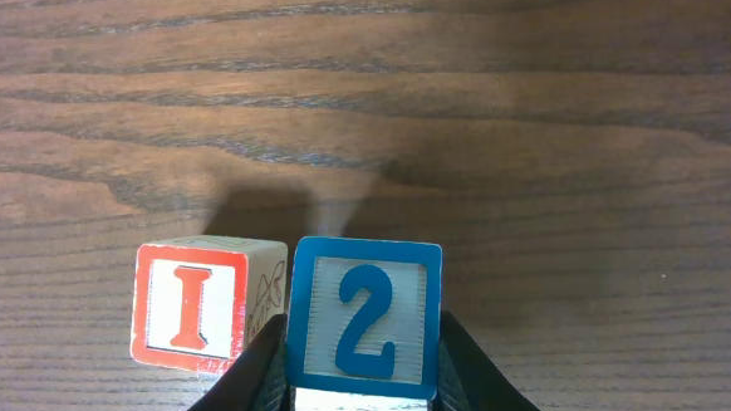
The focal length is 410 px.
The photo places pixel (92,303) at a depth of 13.4 cm.
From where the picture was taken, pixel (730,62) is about 11.1 cm away.
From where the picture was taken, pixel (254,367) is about 7.1 cm away.
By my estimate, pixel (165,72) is 13.2 cm from the camera.
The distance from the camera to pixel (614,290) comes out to 11.5 cm.
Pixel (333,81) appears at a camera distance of 12.5 cm.
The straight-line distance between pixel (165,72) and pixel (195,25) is 1.8 cm.
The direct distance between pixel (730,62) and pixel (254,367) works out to 14.2 cm.
